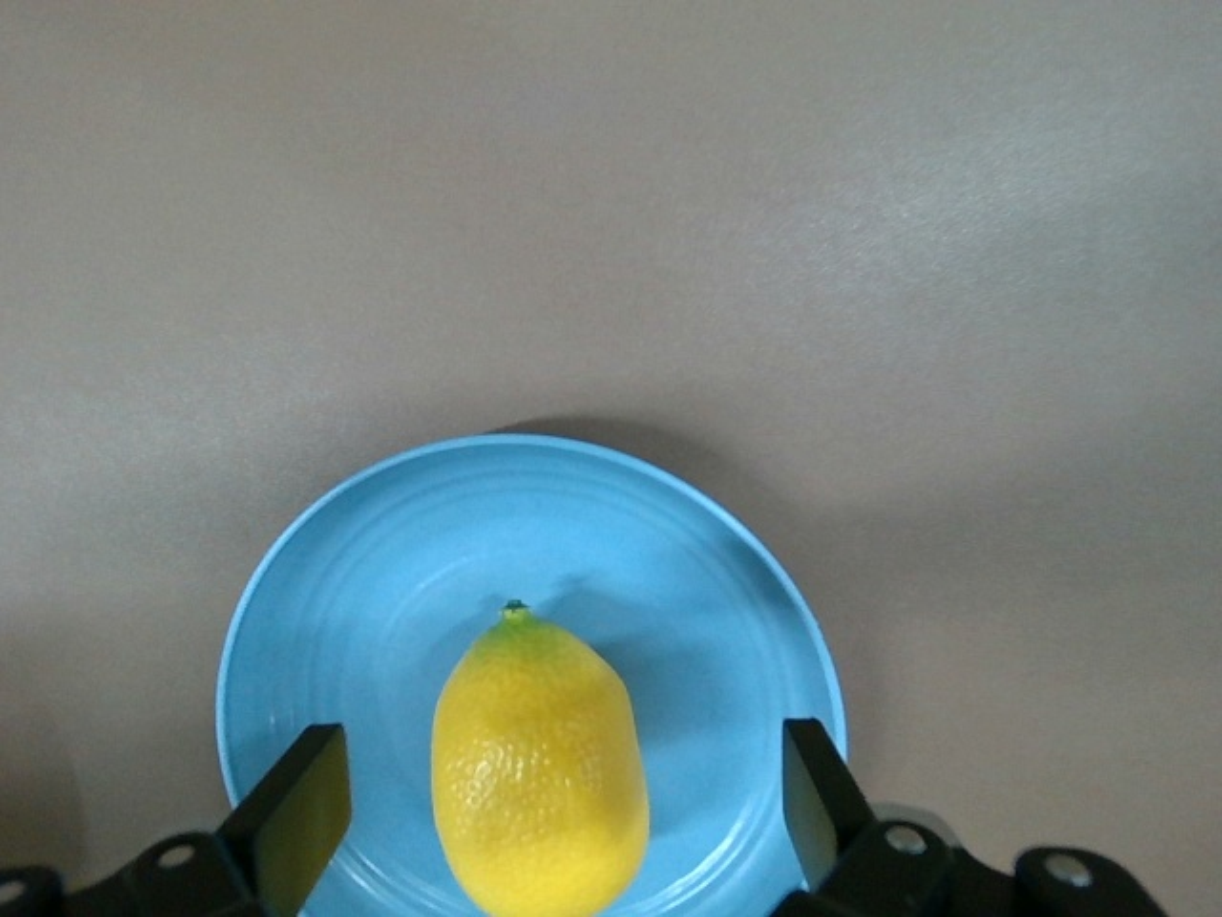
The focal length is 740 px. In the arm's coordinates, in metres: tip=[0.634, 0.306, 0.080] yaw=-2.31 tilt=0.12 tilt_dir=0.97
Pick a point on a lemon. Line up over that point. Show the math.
Lemon: at (539, 763)
Where the gripper would land: (598, 642)
Gap right in the picture: about -0.011 m
Gap up in the picture: about -0.021 m
Picture right, in the arm's axes = (cos(yaw), sin(yaw)) = (cos(-2.31), sin(-2.31)) = (-0.674, -0.739)
Picture up, in the arm's axes = (-sin(yaw), cos(yaw)) = (0.739, -0.674)
Move = gap right * picture right + gap up * picture up = -0.011 * (-0.674, -0.739) + (-0.021) * (0.739, -0.674) = (-0.008, 0.022) m
New position = tip + move = (0.634, 0.306) + (-0.008, 0.022) = (0.626, 0.328) m
Distance to move = sqrt((-0.008)^2 + 0.022^2) = 0.023 m
Lined up already (within 0.02 m)? 0.023 >= 0.02, so no
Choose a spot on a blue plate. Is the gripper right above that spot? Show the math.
Blue plate: at (363, 593)
Where the gripper would land: (598, 642)
Gap right in the picture: about -0.080 m
Gap up in the picture: about 0.007 m
Picture right, in the arm's axes = (cos(yaw), sin(yaw)) = (cos(-2.31), sin(-2.31)) = (-0.674, -0.739)
Picture up, in the arm's axes = (-sin(yaw), cos(yaw)) = (0.739, -0.674)
Move = gap right * picture right + gap up * picture up = -0.080 * (-0.674, -0.739) + 0.007 * (0.739, -0.674) = (0.059, 0.054) m
New position = tip + move = (0.634, 0.306) + (0.059, 0.054) = (0.693, 0.360) m
Distance to move = sqrt(0.059^2 + 0.054^2) = 0.080 m
Lined up (within 0.02 m)? 0.080 >= 0.02, so no
